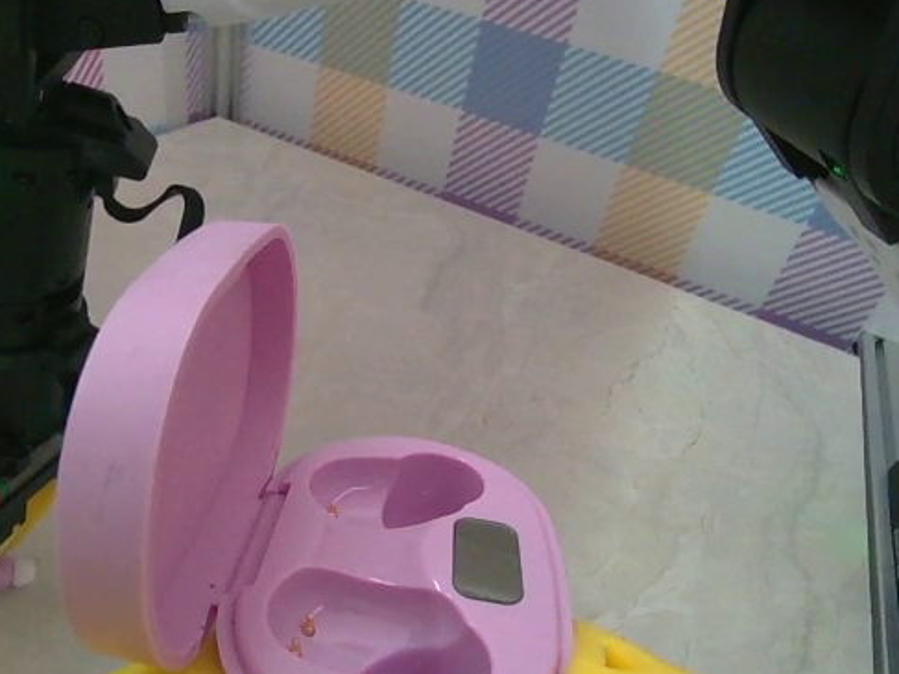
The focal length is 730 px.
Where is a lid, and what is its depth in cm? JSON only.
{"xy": [137, 547], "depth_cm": 5.7}
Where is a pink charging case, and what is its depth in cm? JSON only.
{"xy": [375, 580], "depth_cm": 8.3}
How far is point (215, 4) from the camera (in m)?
0.164
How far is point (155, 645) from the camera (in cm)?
6.3
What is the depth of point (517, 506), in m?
0.097
